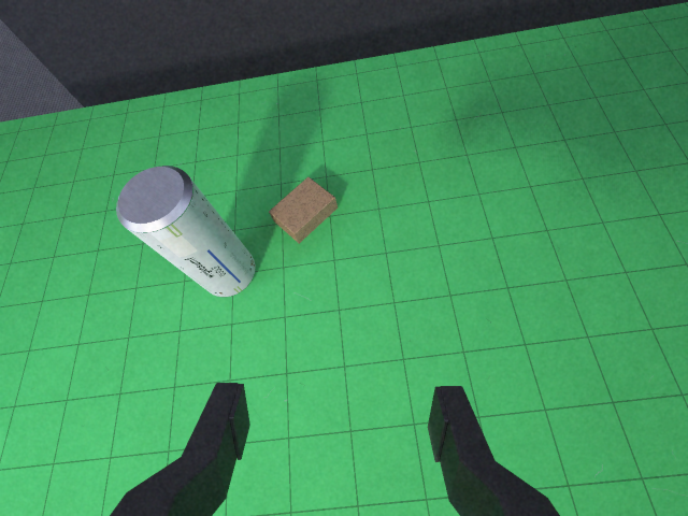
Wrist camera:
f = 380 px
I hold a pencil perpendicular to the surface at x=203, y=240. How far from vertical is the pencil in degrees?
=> 90 degrees
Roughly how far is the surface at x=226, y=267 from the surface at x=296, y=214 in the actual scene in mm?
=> 88 mm
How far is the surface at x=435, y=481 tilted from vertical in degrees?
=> 90 degrees
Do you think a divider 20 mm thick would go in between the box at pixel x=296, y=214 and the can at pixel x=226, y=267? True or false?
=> true
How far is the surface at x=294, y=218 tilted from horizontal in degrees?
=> 0 degrees
